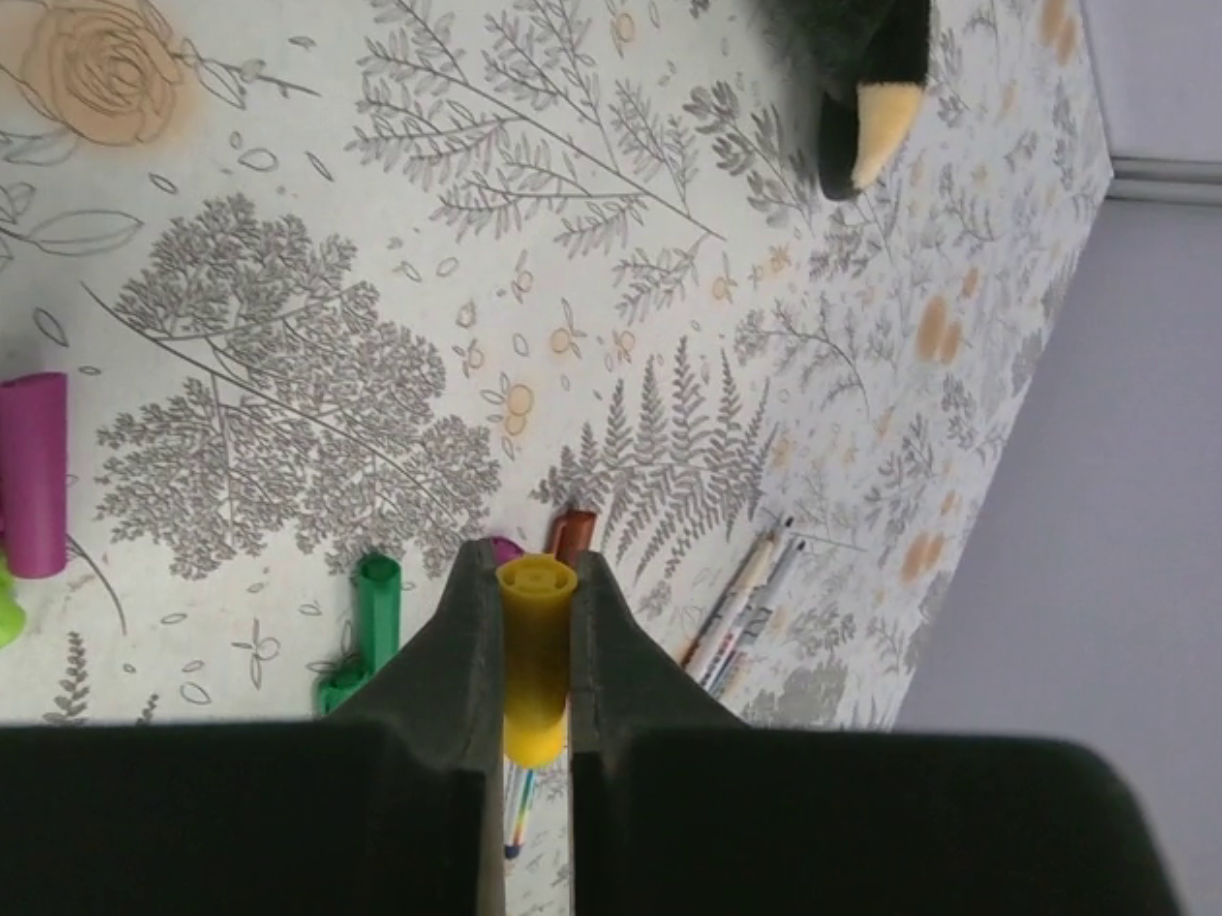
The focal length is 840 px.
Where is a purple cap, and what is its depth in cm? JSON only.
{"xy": [26, 403], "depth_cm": 15.7}
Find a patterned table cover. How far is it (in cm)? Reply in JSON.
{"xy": [442, 281], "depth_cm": 23.0}
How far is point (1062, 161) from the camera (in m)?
0.582
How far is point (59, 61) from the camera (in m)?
0.153
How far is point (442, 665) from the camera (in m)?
0.091
